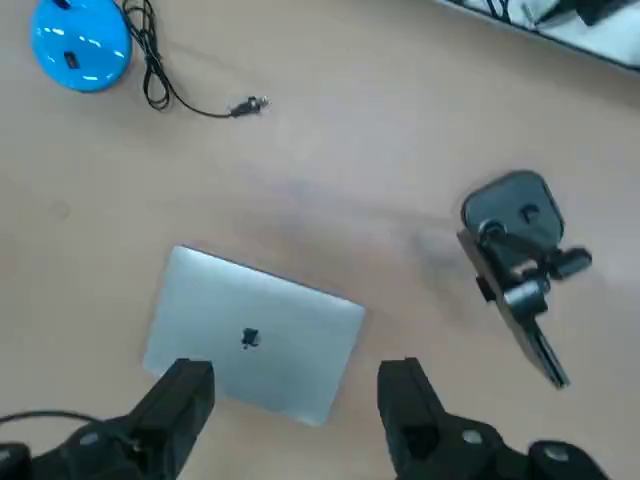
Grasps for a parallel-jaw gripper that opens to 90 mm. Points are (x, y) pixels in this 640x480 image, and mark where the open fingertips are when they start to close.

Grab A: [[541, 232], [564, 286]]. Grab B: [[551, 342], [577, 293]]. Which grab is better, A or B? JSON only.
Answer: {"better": "A", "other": "finger_hits_object"}

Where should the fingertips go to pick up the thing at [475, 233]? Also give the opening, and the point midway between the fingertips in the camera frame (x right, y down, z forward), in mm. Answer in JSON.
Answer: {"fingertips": [[524, 375], [550, 328]], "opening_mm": 58, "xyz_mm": [230, 116, 412]}

